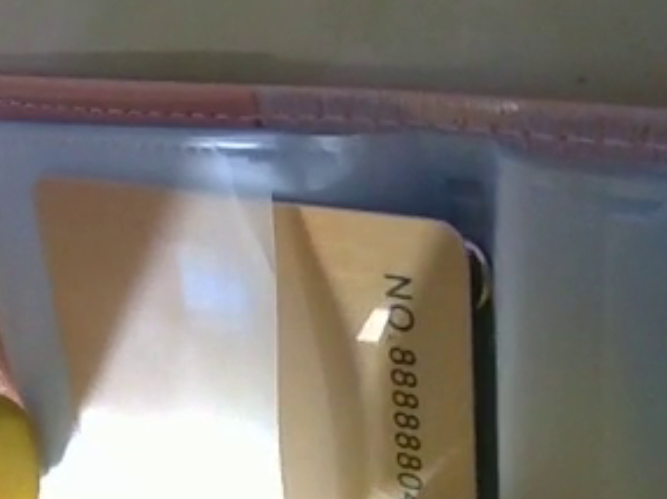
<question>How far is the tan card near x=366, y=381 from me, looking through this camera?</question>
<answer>8.8 cm</answer>
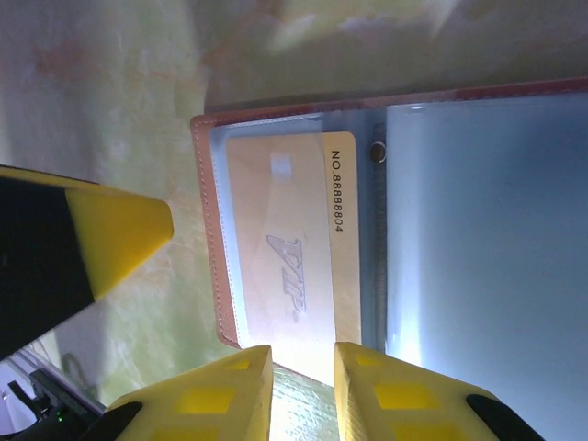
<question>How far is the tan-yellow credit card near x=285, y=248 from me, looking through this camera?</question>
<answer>12.5 cm</answer>
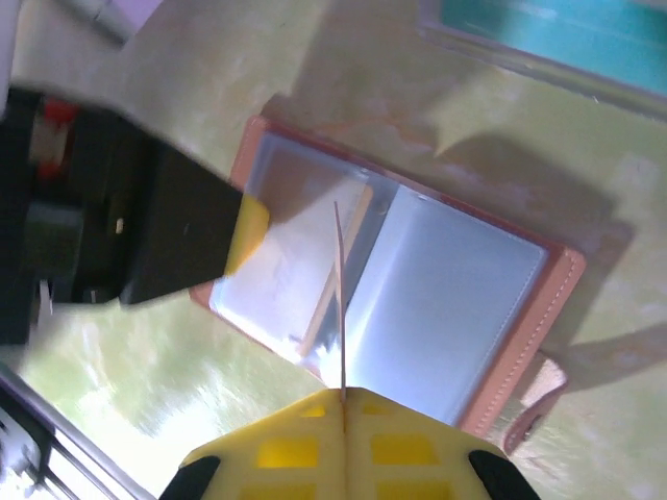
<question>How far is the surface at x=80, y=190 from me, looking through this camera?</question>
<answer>10.4 cm</answer>
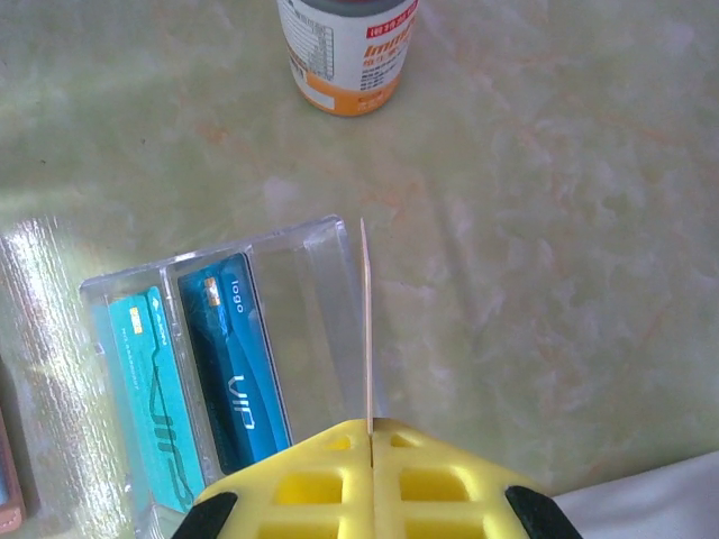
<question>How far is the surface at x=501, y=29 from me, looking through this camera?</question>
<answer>22.0 cm</answer>
